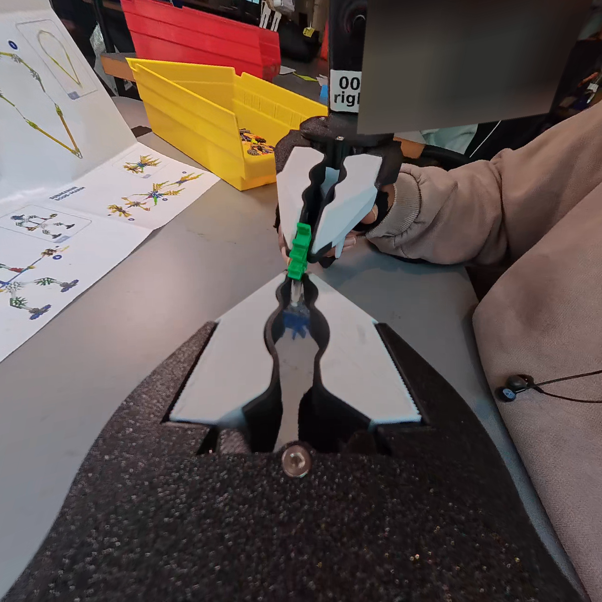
Of the pair the table at <163, 293> and the spot at <483, 490>, the one farther out is the table at <163, 293>.
Of the spot at <215, 351> and the spot at <38, 429>, nearest the camera position is the spot at <215, 351>.
Seen from the camera, the spot at <430, 321> lies at a depth of 27.4 cm.
The spot at <456, 264> and the spot at <35, 293> differ in depth, and the closer of them is the spot at <35, 293>.
